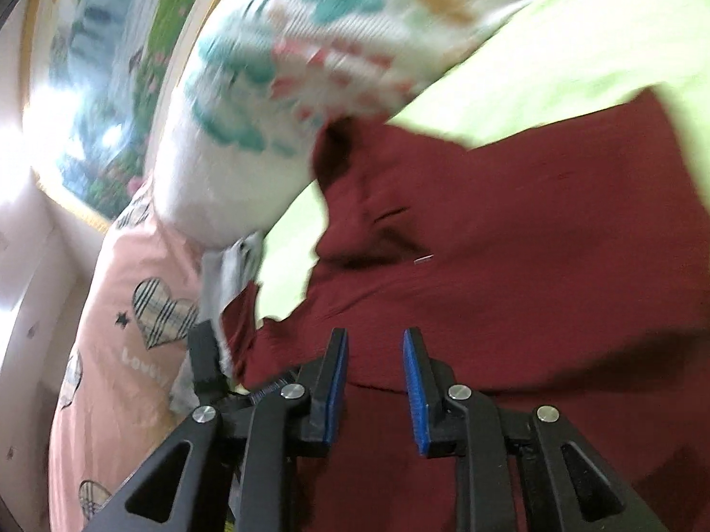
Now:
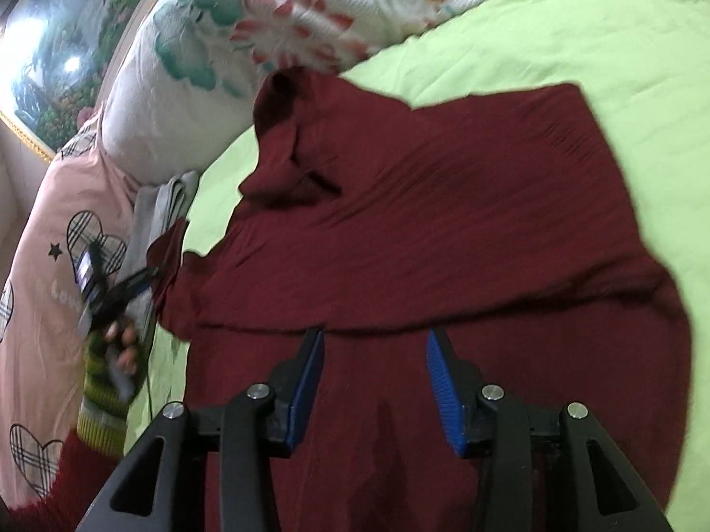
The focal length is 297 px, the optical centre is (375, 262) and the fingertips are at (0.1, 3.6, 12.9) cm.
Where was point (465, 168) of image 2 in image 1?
[535, 210]
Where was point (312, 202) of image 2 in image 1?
[392, 260]
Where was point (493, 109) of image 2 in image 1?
[563, 139]
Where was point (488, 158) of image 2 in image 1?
[557, 197]
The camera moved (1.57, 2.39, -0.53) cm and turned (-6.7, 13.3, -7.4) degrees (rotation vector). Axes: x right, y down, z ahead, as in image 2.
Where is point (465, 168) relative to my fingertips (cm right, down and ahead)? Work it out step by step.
Same point in image 1: (535, 210)
Lens distortion: too large to triangulate
Depth ~ 18.4 cm
Right of the camera ~ 6.0 cm
Down from the camera ~ -6.2 cm
Offset = (right, down, depth) - fingertips = (6.0, -6.2, 18.4) - (0.1, 3.6, 12.9) = (5.9, -9.8, 5.5) cm
If I closed now, would that point be between the fingertips? no
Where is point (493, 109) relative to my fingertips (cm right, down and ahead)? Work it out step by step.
Same point in image 1: (563, 139)
Lens distortion: too large to triangulate
Depth ~ 20.5 cm
Right of the camera ~ 9.6 cm
Down from the camera ~ -12.5 cm
Offset = (right, down, depth) - fingertips = (9.6, -12.5, 20.5) - (0.1, 3.6, 12.9) = (9.5, -16.1, 7.6) cm
If I closed now, would that point be between the fingertips? no
